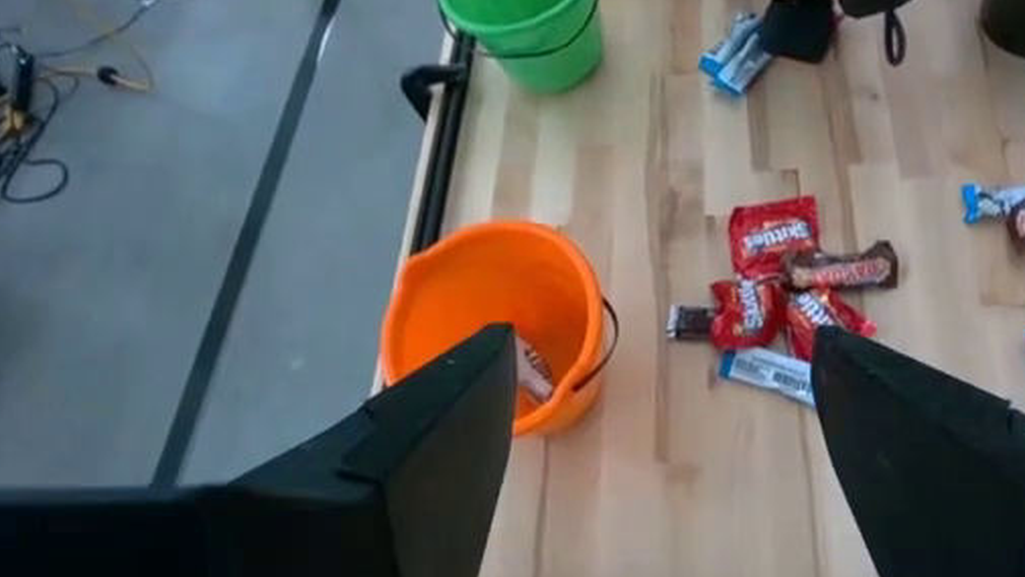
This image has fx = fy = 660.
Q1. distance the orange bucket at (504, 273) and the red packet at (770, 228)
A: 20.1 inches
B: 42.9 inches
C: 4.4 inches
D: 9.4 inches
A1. D

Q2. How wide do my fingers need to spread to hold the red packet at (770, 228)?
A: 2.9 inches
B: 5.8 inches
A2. A

